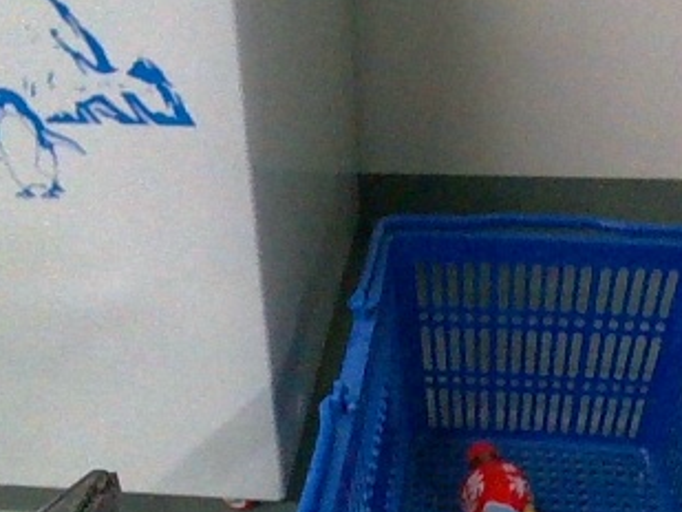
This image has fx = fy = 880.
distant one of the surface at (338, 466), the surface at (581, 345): surface at (581, 345)
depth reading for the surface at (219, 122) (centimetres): 62
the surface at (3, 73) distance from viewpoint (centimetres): 61
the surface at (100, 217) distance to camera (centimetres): 66
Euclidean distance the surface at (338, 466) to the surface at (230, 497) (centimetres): 29
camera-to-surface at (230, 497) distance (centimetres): 83
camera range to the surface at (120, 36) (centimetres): 59
